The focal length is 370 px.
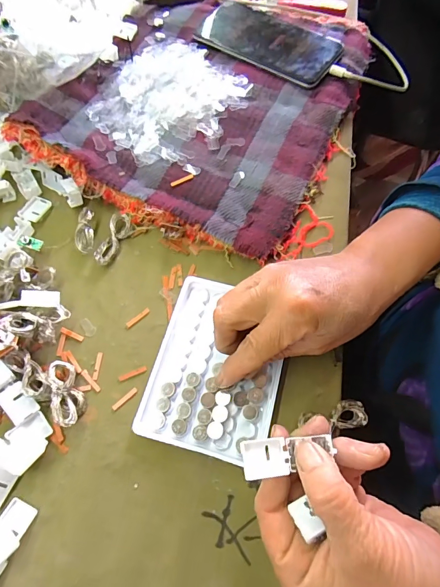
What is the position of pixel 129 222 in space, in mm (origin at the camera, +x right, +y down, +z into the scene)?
(-83, -65, 341)

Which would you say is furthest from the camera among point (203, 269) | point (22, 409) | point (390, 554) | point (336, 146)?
point (336, 146)

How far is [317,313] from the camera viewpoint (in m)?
0.228

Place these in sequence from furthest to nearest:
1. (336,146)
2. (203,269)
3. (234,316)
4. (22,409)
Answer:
(336,146)
(203,269)
(22,409)
(234,316)

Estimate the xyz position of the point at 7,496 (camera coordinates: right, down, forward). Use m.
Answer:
(-0.145, 0.138, 0.254)

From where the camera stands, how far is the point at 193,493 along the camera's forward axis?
0.254m

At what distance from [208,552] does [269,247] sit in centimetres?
22.5

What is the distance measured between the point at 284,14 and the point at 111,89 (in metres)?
0.230

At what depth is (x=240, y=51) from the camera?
1.355 feet

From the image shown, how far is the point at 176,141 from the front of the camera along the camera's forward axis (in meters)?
0.365

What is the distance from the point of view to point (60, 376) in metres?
0.291

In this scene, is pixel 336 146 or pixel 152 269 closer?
pixel 152 269

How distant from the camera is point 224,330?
25.0 cm

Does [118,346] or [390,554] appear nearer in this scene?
[390,554]

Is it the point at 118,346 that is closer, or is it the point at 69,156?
the point at 118,346

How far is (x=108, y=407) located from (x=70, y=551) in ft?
0.299

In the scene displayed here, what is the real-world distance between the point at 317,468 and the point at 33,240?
0.292m

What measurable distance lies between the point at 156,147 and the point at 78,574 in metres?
0.345

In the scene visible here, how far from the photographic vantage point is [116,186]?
0.346 m

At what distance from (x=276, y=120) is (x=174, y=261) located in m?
0.180

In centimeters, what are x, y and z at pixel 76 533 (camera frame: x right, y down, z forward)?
(-9.5, 15.9, 24.7)

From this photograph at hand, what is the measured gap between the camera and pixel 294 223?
34.1 cm

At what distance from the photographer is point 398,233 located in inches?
11.11
